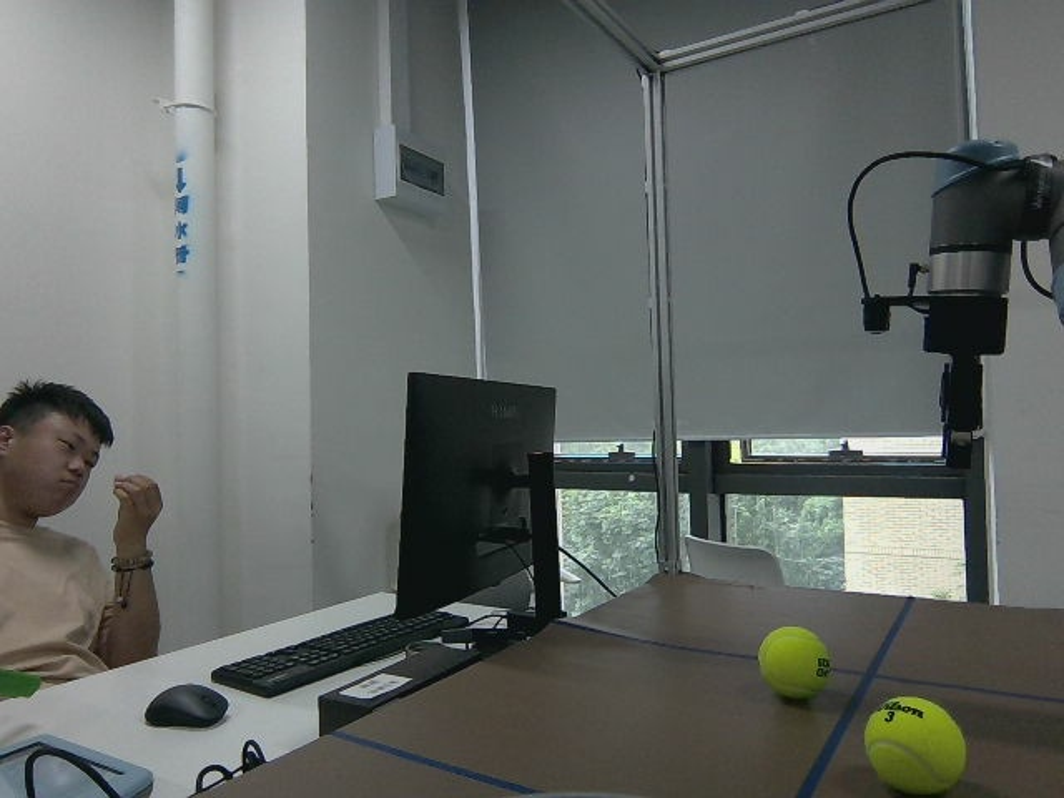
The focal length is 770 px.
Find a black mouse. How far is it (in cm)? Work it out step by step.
Position in the image: (183, 705)
Edge pixels: (148, 705), (226, 705)
Span in the image = 226 - 148 = 78 px
Real span ~ 9.9 cm
Distance from the camera = focal length * real span / span in the image = 770 * 9.9 / 78 = 97.7 cm
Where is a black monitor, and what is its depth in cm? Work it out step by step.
Position in the image: (477, 522)
Edge pixels: (479, 589), (490, 382)
Span in the image = sqrt((490 - 479)**2 + (589 - 382)**2) = 207 px
Real span ~ 31.1 cm
Distance from the camera = focal length * real span / span in the image = 770 * 31.1 / 207 = 115.7 cm
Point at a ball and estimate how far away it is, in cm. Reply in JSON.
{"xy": [915, 743], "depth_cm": 55.3}
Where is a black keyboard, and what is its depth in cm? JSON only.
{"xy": [268, 674], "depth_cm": 114.0}
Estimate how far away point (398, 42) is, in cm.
264.0
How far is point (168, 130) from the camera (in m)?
2.509
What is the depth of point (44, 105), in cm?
220.7
